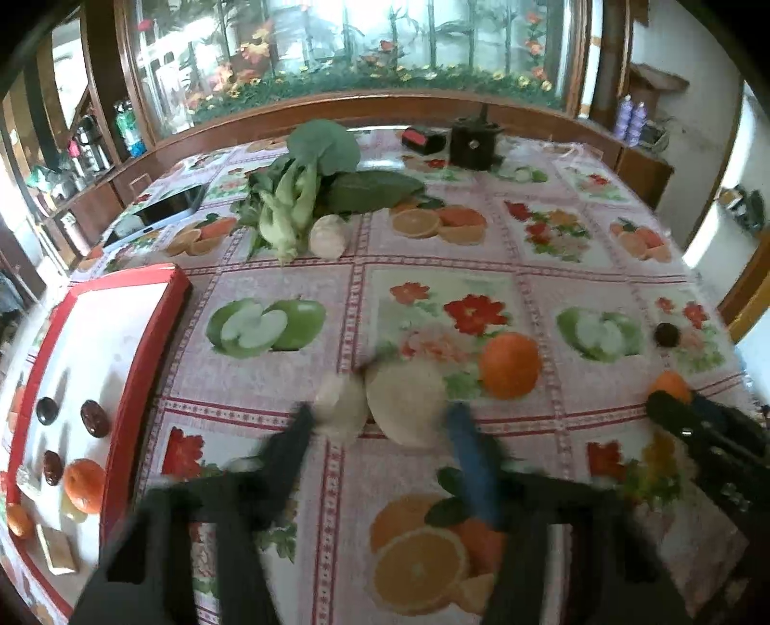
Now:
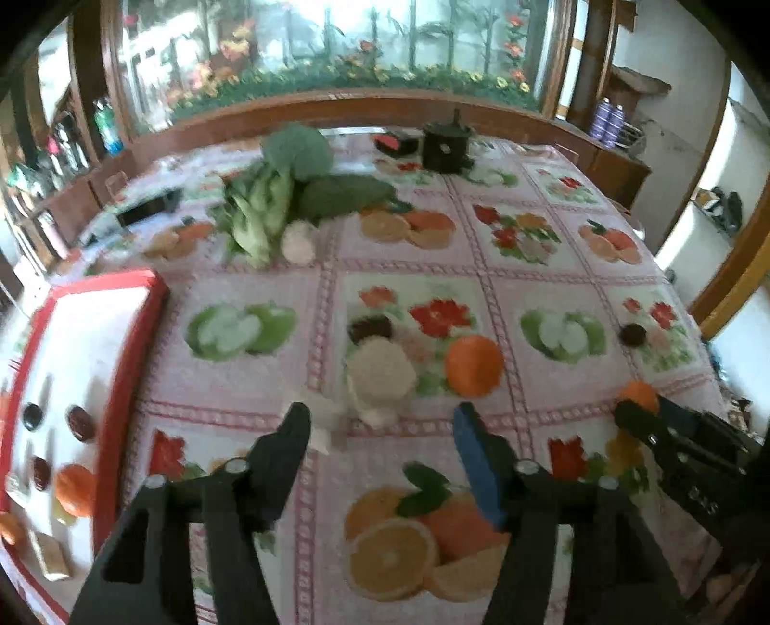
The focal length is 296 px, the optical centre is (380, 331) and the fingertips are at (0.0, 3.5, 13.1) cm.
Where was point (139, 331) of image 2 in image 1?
[160, 327]
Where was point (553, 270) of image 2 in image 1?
[587, 267]
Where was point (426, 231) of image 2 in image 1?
[458, 227]
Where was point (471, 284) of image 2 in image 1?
[506, 281]
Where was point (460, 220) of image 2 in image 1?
[492, 216]
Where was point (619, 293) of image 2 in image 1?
[652, 291]
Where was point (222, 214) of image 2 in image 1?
[247, 209]
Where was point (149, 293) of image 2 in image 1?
[170, 290]
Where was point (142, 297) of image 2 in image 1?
[163, 293]
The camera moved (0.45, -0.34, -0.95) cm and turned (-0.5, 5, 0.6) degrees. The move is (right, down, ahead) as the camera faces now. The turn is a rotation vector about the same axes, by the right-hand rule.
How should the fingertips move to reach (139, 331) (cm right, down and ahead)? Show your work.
Match in image 1: (160, 327)
Lens distortion: too large to triangulate
Depth: about 15.5 cm
Right of the camera: about -16.7 cm
Down from the camera: about 0.0 cm
From the fingertips = (right, down, depth) - fingertips = (-16.7, 0.0, 15.5) - (0.0, 3.5, 13.1) = (-16.7, -3.5, 2.4) cm
Between the fingers? no
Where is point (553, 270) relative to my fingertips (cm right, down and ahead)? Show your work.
Match in image 1: (587, 267)
Lens distortion: too large to triangulate
Depth: about 23.2 cm
Right of the camera: about 15.7 cm
Down from the camera: about -5.5 cm
From the fingertips = (right, down, depth) - fingertips = (15.7, -5.5, 23.2) - (0.0, 3.5, 13.1) = (15.7, -9.0, 10.1) cm
Between the fingers? no
